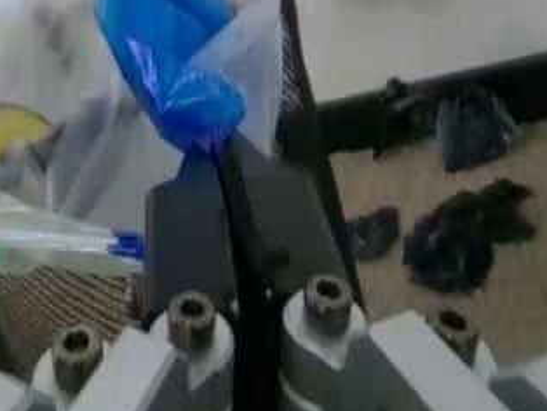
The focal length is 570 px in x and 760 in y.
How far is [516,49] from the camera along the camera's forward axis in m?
0.548

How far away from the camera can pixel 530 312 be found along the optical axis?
1.430ft

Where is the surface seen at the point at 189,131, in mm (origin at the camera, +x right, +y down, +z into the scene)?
(-20, -13, 129)

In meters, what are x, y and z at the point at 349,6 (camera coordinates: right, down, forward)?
(0.072, -0.149, 0.576)

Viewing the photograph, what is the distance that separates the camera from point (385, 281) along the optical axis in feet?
1.671

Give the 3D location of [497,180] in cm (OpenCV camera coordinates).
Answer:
(18.4, -1.7, 52.0)

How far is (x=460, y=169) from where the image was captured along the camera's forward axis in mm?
566

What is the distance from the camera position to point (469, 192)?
0.532 metres

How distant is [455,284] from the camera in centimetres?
47.6

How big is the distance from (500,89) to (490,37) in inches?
1.54

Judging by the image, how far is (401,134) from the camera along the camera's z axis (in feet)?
2.025

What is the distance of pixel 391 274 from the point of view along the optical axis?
20.16 inches

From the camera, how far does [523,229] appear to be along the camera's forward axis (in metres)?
0.486
